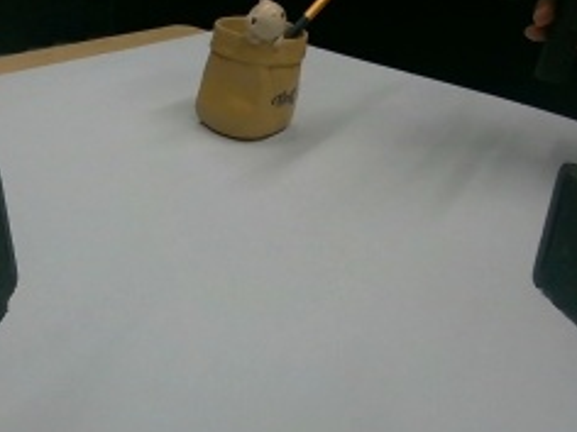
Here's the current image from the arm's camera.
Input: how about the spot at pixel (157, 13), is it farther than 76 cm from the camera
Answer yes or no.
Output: yes
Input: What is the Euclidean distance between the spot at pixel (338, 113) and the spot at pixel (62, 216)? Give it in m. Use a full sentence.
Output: As the crow flies, the spot at pixel (338, 113) to the spot at pixel (62, 216) is 0.292 m.
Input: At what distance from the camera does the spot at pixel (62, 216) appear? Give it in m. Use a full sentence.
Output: Relative to the camera, the spot at pixel (62, 216) sits at a depth of 0.282 m.
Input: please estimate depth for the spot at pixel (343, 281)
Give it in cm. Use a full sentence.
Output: The depth of the spot at pixel (343, 281) is 27.8 cm.
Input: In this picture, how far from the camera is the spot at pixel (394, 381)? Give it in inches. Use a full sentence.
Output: The range from the camera to the spot at pixel (394, 381) is 8.9 in.
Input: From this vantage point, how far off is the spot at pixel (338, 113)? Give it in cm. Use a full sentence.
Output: From the lens, the spot at pixel (338, 113) is about 49.8 cm away.
